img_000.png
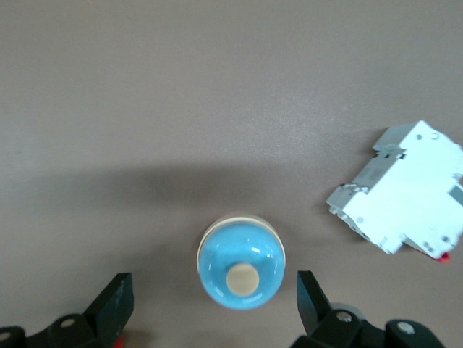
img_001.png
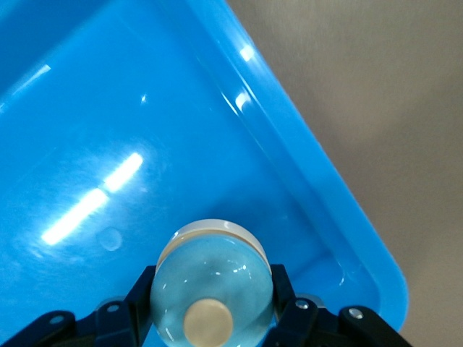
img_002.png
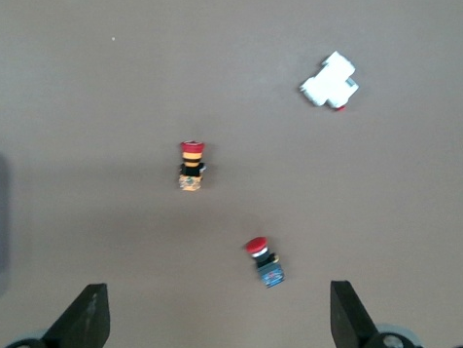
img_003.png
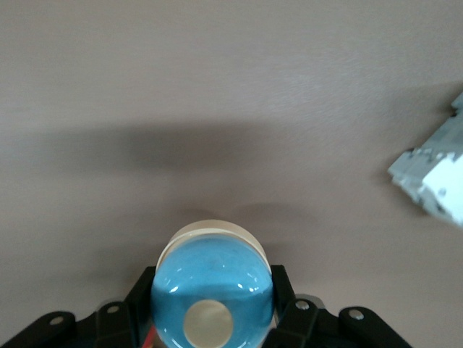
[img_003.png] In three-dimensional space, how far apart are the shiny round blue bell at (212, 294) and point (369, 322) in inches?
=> 2 inches
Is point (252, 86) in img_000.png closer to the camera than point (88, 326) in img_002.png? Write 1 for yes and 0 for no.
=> 0
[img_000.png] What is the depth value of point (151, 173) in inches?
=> 8 inches
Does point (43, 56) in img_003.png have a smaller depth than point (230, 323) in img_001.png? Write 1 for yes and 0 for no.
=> 0
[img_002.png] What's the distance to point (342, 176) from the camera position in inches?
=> 25 inches
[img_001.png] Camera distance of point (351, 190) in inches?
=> 7 inches
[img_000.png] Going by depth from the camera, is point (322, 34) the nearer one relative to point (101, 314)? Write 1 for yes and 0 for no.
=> 0
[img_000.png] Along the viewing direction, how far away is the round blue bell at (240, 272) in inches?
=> 7 inches
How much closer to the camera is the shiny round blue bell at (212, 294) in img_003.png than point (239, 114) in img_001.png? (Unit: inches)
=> 2 inches
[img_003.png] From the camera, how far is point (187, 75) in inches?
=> 6 inches
